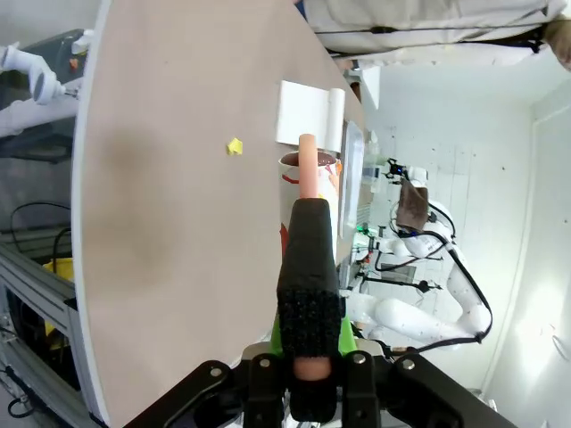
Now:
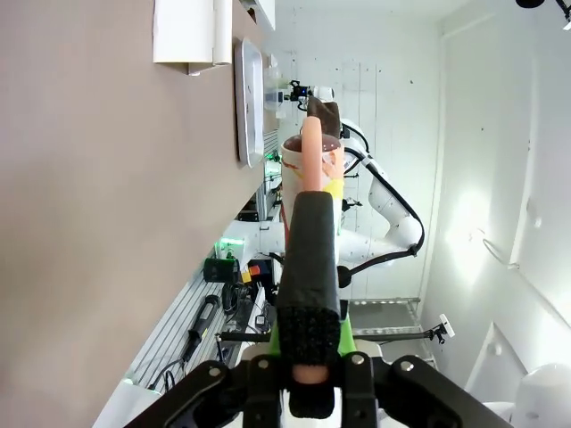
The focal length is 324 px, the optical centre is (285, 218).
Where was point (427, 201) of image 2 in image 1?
[506, 292]
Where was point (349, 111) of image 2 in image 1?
[441, 195]
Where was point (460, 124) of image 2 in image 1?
[546, 215]
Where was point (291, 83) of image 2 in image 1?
[388, 161]
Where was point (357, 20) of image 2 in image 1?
[455, 102]
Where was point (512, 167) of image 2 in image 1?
out of view
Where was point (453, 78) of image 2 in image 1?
[543, 167]
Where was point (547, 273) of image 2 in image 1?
out of view
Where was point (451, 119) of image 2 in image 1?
[538, 210]
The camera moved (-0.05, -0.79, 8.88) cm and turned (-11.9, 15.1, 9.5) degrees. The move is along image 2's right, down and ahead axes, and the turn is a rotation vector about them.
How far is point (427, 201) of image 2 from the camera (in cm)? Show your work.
Match in image 1: (506, 292)
Lens distortion: too large to triangulate
Depth ≈ 383.2 cm
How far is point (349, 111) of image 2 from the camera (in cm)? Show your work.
Match in image 1: (441, 195)
Lens distortion: too large to triangulate
Depth ≈ 369.0 cm
